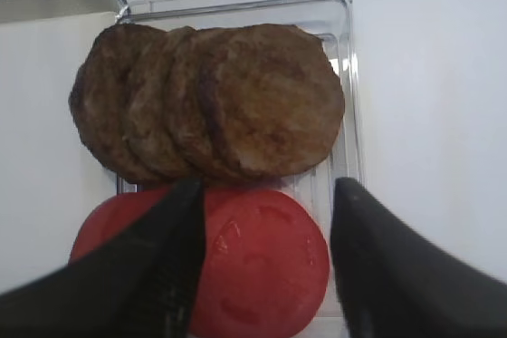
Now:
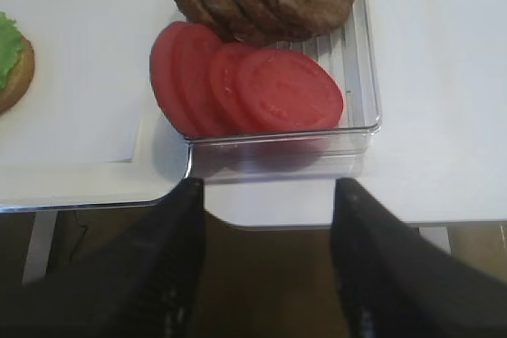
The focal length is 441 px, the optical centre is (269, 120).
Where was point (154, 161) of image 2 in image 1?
hidden
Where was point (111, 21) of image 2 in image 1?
[25, 111]
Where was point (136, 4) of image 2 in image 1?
[54, 86]
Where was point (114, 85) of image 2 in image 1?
[42, 209]
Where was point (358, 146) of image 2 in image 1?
hidden
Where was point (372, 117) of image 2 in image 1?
hidden
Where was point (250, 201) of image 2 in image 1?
out of view
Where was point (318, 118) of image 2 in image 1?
[297, 300]
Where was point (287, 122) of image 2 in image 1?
[258, 325]
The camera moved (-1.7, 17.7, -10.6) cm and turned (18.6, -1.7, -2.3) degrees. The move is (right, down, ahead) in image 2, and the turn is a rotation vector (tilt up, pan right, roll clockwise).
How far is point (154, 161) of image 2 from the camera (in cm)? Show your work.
Match in image 1: hidden, so can't triangulate
Estimated depth ≈ 34.0 cm
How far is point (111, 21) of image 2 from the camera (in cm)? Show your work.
Match in image 1: (25, 111)
Lens distortion: small
Corrected for the turn = (25, 111) rotated by (-18.6, 1.7, 2.3) degrees = (29, 247)
Parallax in y = 247 - 21 = 226 px
Pixels from centre = 247 - 120 = 127 px
Depth = (focal length · move down - pixels from centre · move ahead) / parallax = (441 · 17.7 - 127 · (-10.6)) / 226 = (7805.7 - (-1346.2)) / 226 = 9151.9 / 226 = 40.5 cm
